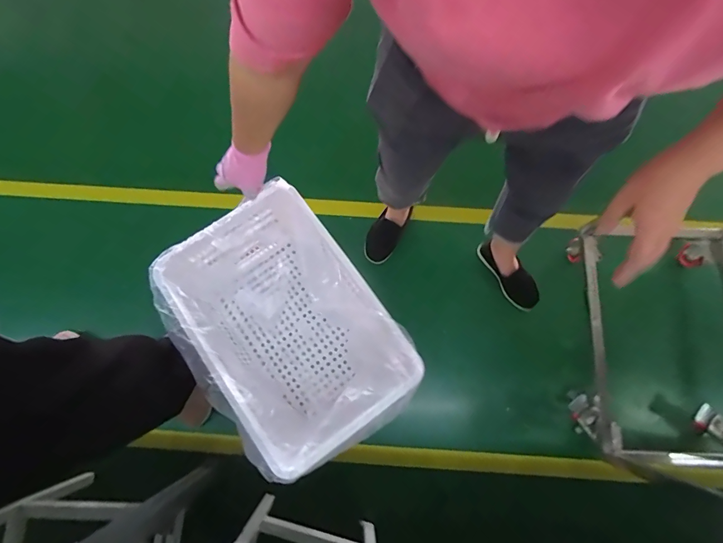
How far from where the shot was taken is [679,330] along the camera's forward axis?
115.0 centimetres

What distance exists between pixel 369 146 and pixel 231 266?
0.516 meters

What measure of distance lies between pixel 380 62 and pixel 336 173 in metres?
0.512

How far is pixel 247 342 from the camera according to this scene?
1097mm

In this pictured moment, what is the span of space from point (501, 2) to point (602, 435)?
1.067 meters

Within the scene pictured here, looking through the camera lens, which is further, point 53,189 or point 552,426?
point 53,189

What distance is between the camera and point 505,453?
3.546 feet

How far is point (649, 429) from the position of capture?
43.66 inches

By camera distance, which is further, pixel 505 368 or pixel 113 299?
pixel 113 299

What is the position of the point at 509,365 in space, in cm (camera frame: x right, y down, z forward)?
(43.9, 28.0, 113.3)

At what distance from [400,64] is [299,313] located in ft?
2.487

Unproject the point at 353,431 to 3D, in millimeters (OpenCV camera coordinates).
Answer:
(-16, 322, 769)

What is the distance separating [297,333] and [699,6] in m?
1.034

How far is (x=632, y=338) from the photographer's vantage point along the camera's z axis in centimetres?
121.1

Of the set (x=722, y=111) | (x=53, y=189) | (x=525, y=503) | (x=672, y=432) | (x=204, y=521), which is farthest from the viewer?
(x=525, y=503)

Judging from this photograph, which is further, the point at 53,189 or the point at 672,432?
the point at 53,189

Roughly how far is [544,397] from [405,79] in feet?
3.145

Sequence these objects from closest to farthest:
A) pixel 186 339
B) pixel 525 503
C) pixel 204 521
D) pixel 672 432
pixel 186 339
pixel 204 521
pixel 672 432
pixel 525 503

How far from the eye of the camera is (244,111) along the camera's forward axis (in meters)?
0.471

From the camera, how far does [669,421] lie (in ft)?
3.448

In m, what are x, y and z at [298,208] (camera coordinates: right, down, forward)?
(-0.149, -0.149, 0.908)

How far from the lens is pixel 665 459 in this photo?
3.234ft

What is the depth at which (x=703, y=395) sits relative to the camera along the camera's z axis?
103.6 cm
